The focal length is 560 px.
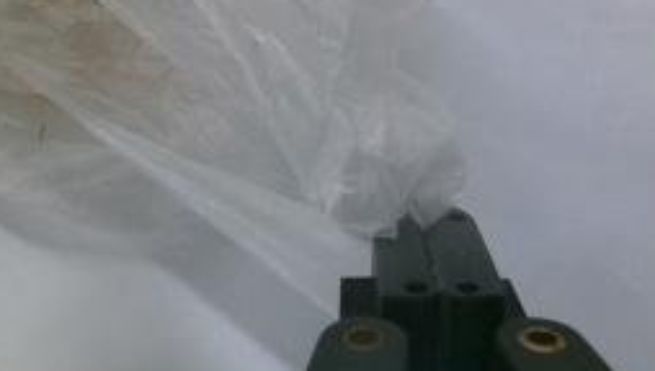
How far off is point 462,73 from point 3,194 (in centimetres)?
15.6

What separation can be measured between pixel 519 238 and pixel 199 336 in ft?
0.299

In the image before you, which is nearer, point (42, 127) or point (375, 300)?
point (375, 300)

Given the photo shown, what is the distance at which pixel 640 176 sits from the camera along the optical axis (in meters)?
0.156

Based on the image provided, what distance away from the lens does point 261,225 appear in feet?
0.464

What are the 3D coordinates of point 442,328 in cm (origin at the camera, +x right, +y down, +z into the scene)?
(1.6, 2.0, 7.8)

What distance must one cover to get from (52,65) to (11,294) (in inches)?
2.70

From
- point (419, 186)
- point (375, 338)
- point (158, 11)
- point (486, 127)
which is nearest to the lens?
point (375, 338)

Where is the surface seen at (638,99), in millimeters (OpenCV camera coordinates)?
(99, -28, 173)

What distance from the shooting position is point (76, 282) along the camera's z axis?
0.552ft

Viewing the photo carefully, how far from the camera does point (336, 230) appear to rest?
0.128 meters

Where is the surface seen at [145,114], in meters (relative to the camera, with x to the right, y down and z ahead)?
(-0.051, -0.020, 0.163)

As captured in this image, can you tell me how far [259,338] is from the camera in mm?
147

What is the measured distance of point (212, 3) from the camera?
14.9 centimetres

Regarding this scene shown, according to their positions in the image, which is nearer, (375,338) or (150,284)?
(375,338)

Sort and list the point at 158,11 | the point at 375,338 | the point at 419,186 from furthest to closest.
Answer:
1. the point at 158,11
2. the point at 419,186
3. the point at 375,338

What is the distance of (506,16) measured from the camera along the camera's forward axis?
206 mm

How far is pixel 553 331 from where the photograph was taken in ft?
0.226

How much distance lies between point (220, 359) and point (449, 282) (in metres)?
0.086

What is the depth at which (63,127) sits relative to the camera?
0.599ft

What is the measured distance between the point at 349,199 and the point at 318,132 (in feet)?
0.074

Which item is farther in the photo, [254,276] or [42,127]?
[42,127]

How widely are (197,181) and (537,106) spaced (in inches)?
4.28
